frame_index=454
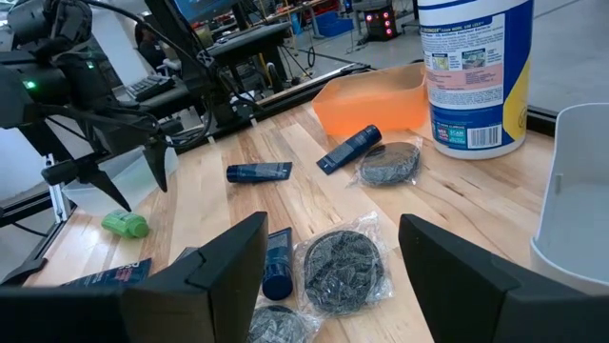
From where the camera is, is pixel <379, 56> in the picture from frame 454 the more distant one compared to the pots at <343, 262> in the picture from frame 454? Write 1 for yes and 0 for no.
1
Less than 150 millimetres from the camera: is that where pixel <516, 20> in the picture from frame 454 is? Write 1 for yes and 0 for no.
0
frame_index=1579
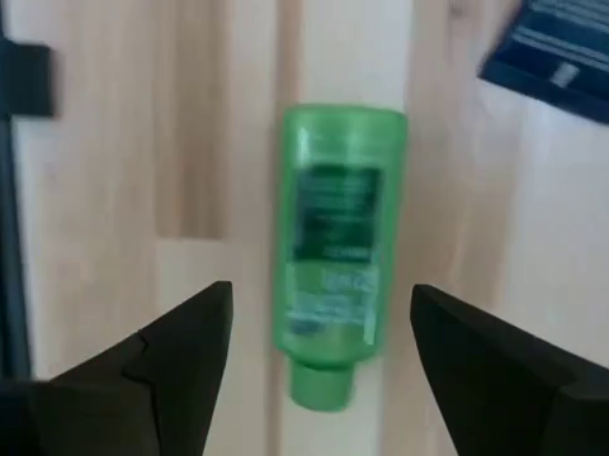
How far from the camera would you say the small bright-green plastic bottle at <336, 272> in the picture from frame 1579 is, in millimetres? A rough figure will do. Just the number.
124
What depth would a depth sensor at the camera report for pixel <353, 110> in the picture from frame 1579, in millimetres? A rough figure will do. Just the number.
117
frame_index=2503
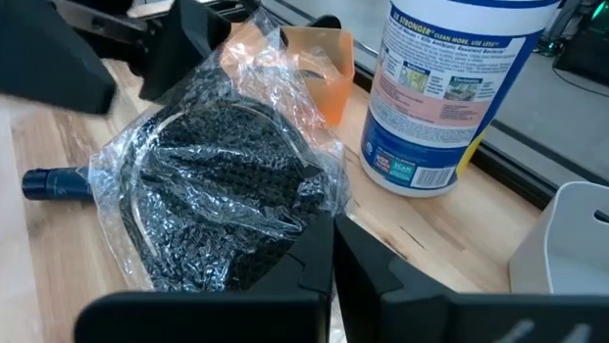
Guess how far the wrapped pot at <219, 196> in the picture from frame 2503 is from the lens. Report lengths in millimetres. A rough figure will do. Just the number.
119
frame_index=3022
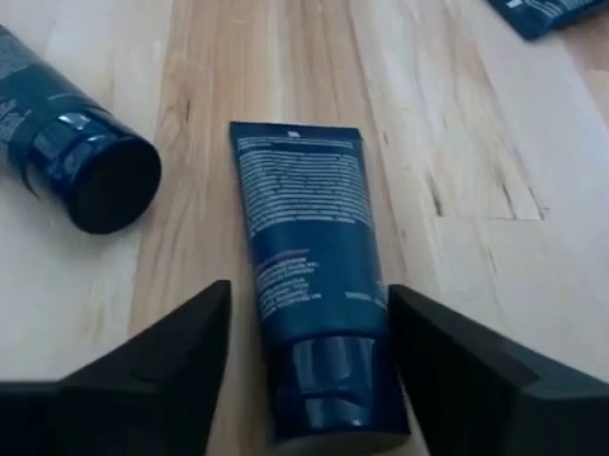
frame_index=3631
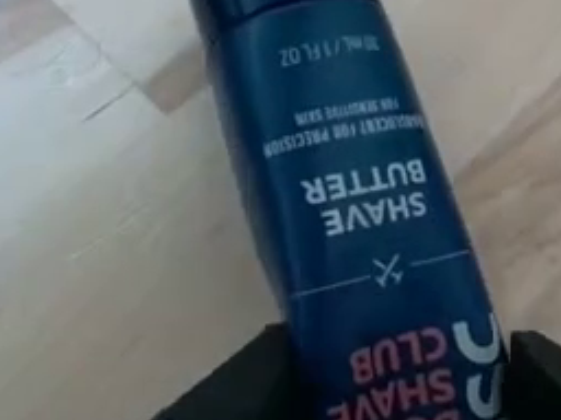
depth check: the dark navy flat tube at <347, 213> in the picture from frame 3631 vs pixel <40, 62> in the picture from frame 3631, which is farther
pixel <40, 62> in the picture from frame 3631
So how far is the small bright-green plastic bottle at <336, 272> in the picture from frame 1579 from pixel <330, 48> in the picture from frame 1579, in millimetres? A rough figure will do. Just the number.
75
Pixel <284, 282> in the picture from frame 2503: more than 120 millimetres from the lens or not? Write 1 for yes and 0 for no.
0
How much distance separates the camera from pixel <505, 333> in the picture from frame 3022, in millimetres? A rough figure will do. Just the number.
123
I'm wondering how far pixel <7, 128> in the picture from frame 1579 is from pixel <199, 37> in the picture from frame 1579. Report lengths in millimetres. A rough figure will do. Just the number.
80
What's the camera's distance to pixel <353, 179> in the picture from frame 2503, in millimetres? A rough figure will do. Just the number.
331
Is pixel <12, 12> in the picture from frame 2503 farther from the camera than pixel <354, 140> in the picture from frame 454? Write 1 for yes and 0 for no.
0
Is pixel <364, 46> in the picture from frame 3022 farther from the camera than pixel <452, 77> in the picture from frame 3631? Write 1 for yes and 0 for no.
1
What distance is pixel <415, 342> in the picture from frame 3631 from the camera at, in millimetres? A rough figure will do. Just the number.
90
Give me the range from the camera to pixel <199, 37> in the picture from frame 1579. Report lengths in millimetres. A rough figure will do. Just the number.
141
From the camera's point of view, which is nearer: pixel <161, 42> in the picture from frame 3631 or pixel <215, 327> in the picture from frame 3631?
pixel <215, 327> in the picture from frame 3631
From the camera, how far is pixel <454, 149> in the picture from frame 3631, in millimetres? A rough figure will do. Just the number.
124
